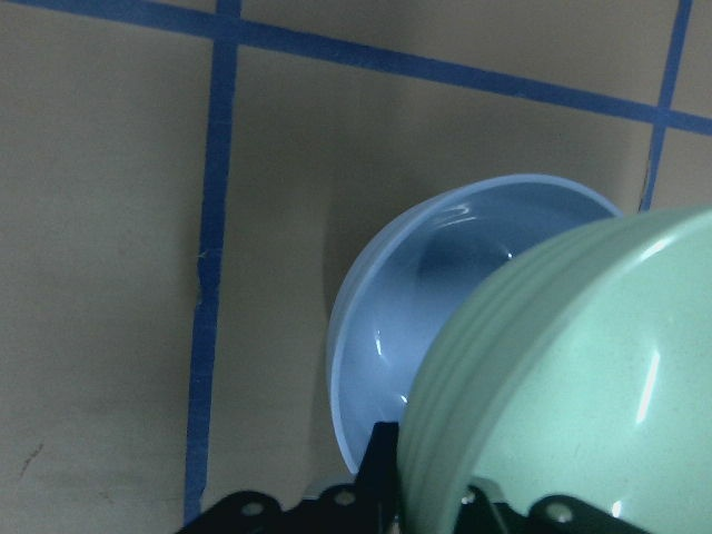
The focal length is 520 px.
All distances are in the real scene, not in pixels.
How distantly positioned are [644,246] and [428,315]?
16.3cm

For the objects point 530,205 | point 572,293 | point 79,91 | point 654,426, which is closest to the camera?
point 572,293

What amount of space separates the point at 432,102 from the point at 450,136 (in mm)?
18

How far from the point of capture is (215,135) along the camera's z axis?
218mm

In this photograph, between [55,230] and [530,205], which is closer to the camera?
[55,230]

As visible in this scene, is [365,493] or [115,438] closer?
[365,493]

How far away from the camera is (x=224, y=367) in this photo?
240 millimetres

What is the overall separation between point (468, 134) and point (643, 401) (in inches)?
5.65

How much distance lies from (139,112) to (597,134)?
23.1 centimetres

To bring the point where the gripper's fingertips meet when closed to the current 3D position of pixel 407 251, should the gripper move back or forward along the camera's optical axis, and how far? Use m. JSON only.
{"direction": "forward", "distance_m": 0.087}

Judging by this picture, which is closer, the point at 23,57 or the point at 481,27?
the point at 23,57

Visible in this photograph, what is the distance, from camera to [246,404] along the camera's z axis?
9.73 inches

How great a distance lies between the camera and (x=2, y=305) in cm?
20.6

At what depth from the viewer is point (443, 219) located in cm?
24.5

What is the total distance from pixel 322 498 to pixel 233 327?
13.5cm

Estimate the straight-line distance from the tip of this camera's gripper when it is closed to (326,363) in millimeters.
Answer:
100

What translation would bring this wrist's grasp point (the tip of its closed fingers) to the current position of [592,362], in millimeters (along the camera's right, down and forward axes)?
(65, -27, 11)

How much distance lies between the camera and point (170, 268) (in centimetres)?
22.3

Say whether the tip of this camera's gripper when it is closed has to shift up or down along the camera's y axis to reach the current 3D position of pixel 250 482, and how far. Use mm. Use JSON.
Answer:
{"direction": "down", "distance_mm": 49}

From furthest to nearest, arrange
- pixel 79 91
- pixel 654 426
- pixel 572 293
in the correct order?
pixel 79 91 > pixel 654 426 > pixel 572 293

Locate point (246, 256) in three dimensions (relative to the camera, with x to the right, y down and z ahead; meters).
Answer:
(-0.051, -0.006, 0.232)

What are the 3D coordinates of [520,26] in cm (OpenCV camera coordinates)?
(7.9, -11.9, 25.2)

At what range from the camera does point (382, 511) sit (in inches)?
4.30

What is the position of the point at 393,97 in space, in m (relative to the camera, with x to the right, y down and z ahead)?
(0.016, -0.080, 0.239)

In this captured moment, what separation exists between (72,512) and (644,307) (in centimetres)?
25.0

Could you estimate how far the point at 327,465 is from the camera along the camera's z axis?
0.882 ft

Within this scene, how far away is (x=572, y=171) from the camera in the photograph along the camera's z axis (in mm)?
281
